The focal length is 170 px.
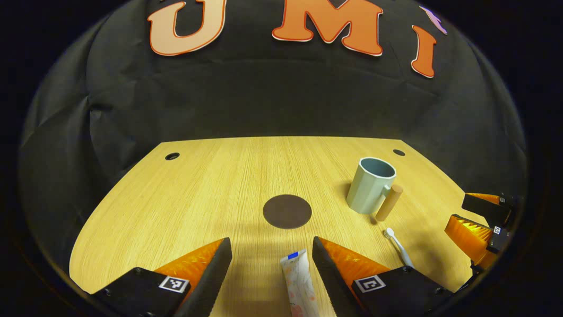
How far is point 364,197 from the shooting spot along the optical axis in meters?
0.232

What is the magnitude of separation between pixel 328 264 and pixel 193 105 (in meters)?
0.570

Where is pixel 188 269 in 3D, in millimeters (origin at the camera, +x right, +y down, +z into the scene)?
(-57, 77, 72)

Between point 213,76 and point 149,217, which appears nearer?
point 149,217

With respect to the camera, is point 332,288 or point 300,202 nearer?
point 332,288

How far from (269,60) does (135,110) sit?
50.4 centimetres

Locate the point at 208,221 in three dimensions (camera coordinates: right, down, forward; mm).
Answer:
(-103, 102, 211)

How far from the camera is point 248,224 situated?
0.699 feet

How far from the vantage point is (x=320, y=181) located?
1.027 feet

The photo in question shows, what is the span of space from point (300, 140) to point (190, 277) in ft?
1.567

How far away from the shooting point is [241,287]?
128 millimetres

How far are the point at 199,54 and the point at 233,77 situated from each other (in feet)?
0.461

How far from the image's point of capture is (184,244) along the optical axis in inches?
6.63

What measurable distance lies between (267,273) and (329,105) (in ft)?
1.827

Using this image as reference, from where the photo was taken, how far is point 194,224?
7.93 inches

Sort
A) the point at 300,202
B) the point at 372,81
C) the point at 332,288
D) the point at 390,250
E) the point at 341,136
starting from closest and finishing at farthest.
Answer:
the point at 332,288 < the point at 390,250 < the point at 300,202 < the point at 372,81 < the point at 341,136

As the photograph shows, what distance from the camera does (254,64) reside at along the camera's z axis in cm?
42.2

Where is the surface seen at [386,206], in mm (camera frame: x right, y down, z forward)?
(151, 74, 201)

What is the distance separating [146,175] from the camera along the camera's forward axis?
0.297 meters

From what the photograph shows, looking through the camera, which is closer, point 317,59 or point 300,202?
point 300,202

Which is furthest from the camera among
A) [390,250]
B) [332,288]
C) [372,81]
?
[372,81]

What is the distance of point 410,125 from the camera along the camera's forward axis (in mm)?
609

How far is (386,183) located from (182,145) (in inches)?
21.04
